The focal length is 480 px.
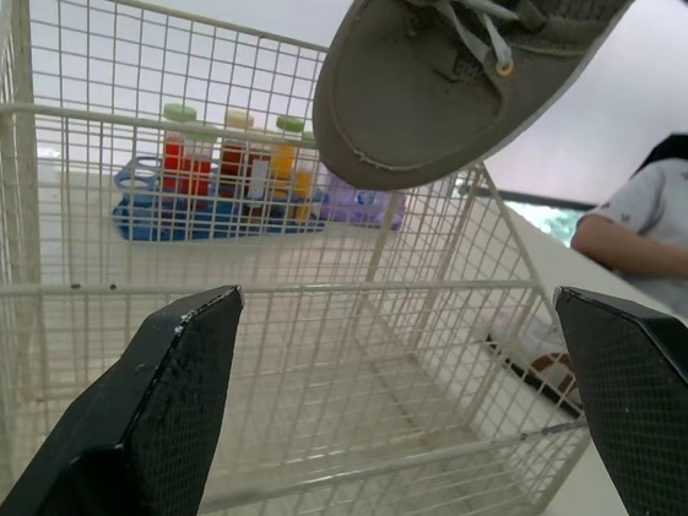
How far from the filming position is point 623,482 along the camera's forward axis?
0.076 m

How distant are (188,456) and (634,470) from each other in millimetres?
68

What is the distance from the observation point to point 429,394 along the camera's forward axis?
0.359 meters

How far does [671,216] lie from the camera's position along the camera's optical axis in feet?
3.025

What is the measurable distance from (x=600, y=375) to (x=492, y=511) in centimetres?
22.0

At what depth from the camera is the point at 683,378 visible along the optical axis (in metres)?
0.062

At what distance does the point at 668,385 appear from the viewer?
64 mm

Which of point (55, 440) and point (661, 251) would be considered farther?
point (661, 251)

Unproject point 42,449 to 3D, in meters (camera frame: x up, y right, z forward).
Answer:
(-0.023, -0.036, 0.057)

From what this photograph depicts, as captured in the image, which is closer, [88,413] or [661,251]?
[88,413]

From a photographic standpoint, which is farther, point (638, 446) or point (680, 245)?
point (680, 245)

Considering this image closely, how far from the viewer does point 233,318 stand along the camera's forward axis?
96 mm

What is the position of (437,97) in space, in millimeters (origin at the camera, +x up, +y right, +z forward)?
(62, 36, 186)

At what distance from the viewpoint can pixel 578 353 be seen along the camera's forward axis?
93 mm

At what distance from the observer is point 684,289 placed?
867 millimetres

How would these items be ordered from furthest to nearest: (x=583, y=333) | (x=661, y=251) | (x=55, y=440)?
(x=661, y=251) > (x=583, y=333) > (x=55, y=440)

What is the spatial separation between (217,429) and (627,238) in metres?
0.988

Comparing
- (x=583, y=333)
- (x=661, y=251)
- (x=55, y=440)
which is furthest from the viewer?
(x=661, y=251)

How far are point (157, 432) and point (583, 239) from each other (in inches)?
40.64

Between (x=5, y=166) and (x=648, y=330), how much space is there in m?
0.229

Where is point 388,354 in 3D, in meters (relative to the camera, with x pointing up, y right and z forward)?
(-0.078, 0.036, 0.389)

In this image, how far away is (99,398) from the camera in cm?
6.1
